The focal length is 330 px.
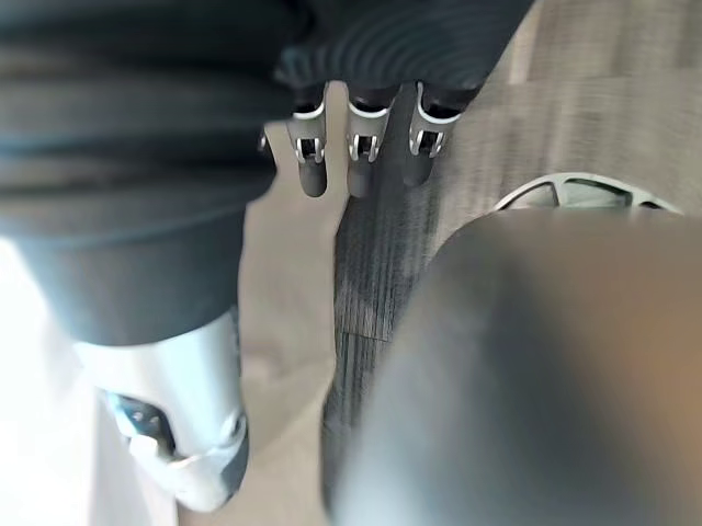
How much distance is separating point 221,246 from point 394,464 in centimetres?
7.8

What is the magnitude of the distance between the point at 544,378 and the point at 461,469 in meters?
0.035

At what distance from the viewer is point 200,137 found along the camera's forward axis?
0.051m

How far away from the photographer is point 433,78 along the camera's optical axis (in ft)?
0.247

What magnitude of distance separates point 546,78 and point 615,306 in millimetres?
546

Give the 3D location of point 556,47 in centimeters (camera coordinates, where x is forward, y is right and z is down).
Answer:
(48.8, 31.9, -34.0)

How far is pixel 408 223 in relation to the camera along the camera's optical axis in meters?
0.558

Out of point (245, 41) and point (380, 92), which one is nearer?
point (245, 41)

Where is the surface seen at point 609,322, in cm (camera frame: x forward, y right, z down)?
(10.3, 8.4, 1.5)

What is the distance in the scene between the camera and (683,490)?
0.068m

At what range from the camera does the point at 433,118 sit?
4.85 inches

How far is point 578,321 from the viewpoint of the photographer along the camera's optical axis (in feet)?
0.344

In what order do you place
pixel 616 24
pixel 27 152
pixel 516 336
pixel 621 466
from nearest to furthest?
pixel 27 152 < pixel 621 466 < pixel 516 336 < pixel 616 24

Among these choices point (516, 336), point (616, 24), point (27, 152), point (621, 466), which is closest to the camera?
point (27, 152)

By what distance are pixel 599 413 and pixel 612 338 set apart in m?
0.028

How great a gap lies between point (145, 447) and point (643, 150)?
65.3 cm

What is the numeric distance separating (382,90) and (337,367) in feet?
1.830

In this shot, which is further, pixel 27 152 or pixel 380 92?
pixel 380 92

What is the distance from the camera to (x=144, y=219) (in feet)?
0.173

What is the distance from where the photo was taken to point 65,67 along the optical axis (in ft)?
0.132

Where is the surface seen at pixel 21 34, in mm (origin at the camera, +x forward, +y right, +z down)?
(38, -38, -29)

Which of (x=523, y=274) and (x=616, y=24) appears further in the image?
(x=616, y=24)

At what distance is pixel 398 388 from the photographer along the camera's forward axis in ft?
0.364
